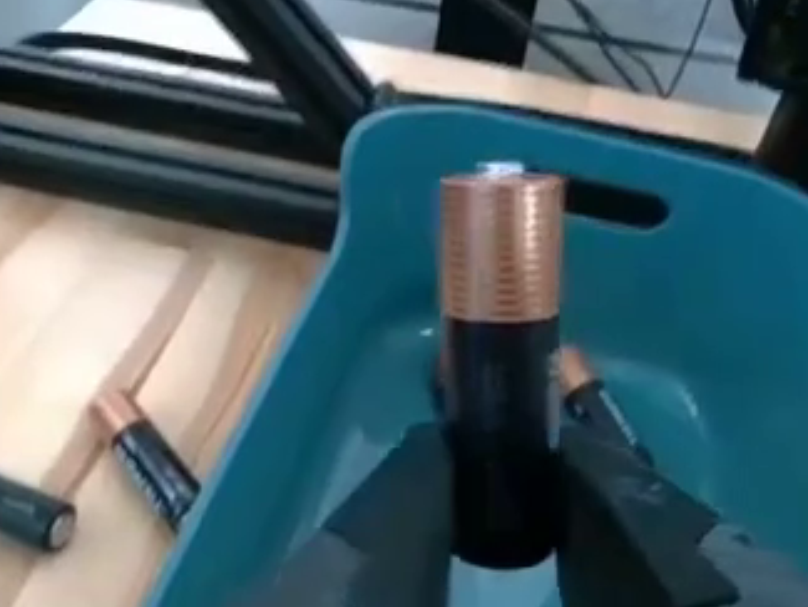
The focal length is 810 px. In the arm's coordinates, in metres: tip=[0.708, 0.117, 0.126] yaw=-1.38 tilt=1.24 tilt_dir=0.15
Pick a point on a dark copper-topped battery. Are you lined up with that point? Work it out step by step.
Dark copper-topped battery: pixel (503, 202)
Where the gripper would land if lowered vertically: (491, 458)
Error right in the picture ≈ -0.004 m
Error up in the picture ≈ 0.005 m
Picture right, in the arm's axes = (cos(yaw), sin(yaw)) = (cos(-1.38), sin(-1.38)) = (0.190, -0.982)
Picture up, in the arm's axes = (-sin(yaw), cos(yaw)) = (0.982, 0.190)
Move = error right × picture right + error up × picture up = -0.004 × (0.190, -0.982) + 0.005 × (0.982, 0.190) = (0.004, 0.005) m
Target = tip + move = (0.708, 0.117) + (0.004, 0.005) = (0.712, 0.122) m
Length of the move = √(0.004² + 0.005²) = 0.006 m
Lined up (within 0.02 m)? 0.006 < 0.02, so yes
